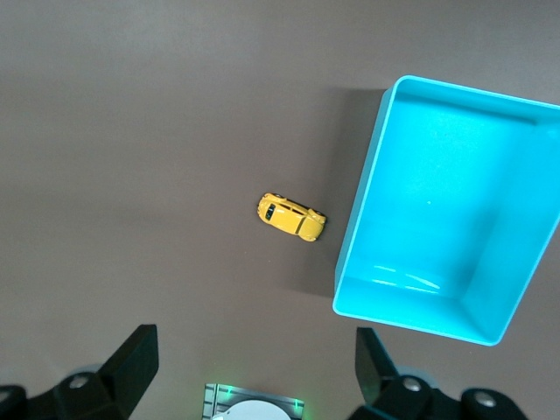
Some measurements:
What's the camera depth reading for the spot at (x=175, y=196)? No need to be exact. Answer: It's 544 millimetres away.
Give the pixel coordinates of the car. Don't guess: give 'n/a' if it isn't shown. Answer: (x=290, y=218)
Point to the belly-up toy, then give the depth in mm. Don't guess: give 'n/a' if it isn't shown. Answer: n/a
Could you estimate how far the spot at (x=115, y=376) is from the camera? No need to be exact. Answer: 112 millimetres, roughly.
